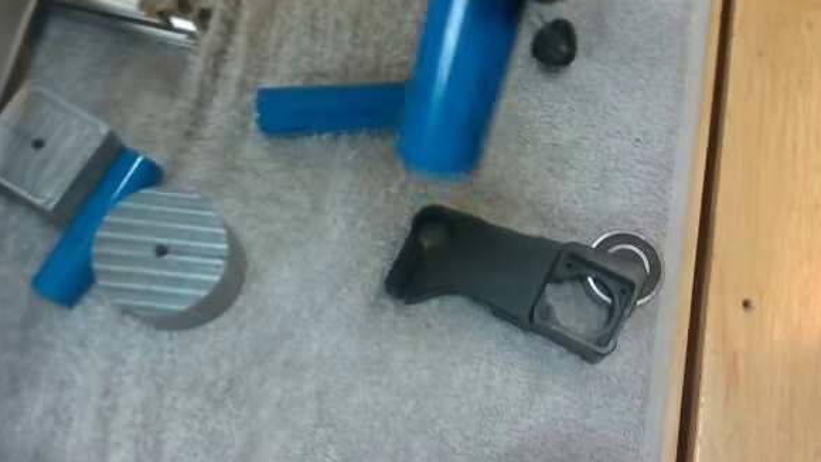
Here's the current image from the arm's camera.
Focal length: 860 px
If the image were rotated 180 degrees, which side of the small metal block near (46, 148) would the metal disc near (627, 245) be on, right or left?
Left.

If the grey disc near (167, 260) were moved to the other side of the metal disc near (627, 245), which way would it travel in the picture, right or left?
Right.

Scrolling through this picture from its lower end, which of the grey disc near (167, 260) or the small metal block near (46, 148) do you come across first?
The grey disc.

